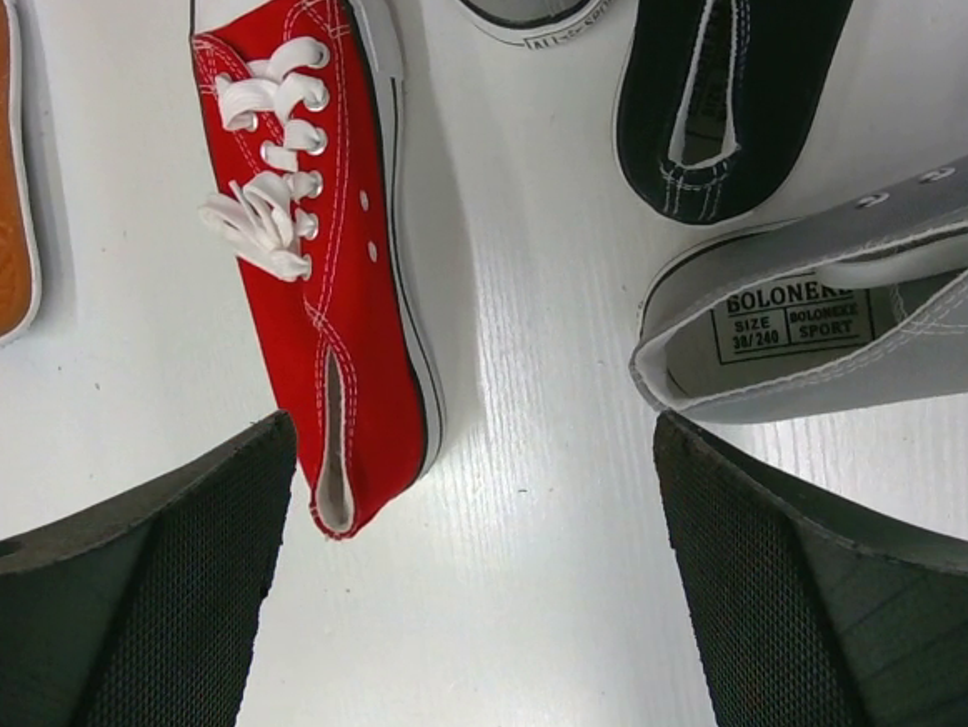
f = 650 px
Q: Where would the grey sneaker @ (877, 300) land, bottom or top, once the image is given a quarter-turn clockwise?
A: bottom
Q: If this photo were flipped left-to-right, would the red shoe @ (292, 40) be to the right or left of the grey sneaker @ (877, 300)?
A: right
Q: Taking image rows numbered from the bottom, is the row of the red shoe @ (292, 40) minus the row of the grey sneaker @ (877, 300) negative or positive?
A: positive
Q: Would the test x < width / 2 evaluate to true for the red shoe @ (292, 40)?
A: yes
